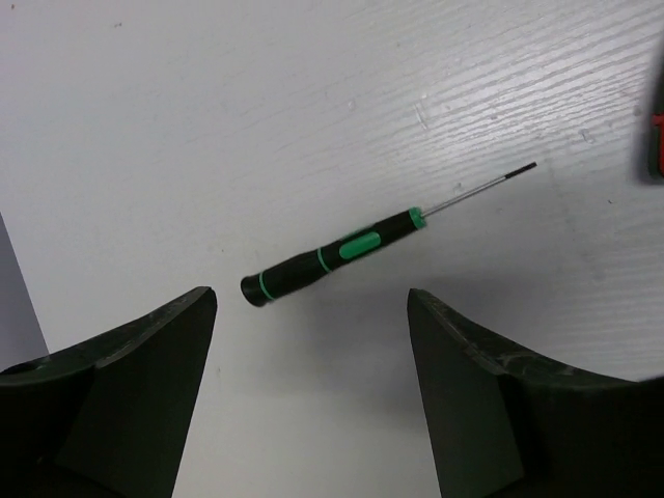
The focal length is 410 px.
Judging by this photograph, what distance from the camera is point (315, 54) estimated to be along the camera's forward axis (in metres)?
0.19

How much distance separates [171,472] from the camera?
0.365ft

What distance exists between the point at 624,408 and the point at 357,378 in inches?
6.94

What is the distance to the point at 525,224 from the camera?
0.17m

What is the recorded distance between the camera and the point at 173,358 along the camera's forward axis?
0.11 m

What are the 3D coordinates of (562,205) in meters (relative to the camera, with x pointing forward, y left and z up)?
(0.160, -0.095, 0.019)

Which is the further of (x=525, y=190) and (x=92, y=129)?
(x=92, y=129)

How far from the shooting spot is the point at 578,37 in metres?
0.15

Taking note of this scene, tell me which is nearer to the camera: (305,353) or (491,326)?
(491,326)

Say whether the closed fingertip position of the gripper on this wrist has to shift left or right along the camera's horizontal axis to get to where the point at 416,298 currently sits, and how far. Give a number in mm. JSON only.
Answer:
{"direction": "right", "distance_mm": 36}

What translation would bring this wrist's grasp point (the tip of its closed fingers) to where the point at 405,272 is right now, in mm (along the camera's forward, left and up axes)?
(42, -43, 8)

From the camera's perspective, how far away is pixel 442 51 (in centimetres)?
16.7

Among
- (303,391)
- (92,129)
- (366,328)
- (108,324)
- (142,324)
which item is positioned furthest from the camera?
(108,324)

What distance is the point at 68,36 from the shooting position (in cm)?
24.9

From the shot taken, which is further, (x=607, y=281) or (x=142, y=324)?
(x=607, y=281)

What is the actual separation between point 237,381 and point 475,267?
0.16 m

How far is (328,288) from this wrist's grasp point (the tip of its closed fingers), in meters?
0.06

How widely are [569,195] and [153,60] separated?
0.22 metres

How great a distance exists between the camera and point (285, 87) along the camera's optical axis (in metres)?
0.20

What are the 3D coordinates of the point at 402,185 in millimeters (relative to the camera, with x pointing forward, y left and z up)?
(184, -35, 31)

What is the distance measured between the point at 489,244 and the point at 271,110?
0.12 meters

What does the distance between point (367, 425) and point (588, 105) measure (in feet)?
0.58

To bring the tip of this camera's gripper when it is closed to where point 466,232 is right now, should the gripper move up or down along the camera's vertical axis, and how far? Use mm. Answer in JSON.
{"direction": "up", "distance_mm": 25}

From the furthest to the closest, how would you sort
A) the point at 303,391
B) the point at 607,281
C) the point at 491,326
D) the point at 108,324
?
the point at 108,324 → the point at 303,391 → the point at 491,326 → the point at 607,281

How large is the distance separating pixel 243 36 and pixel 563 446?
0.21 m

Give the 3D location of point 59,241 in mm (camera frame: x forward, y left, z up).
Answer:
(292, 192, 9)

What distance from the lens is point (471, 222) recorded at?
176mm
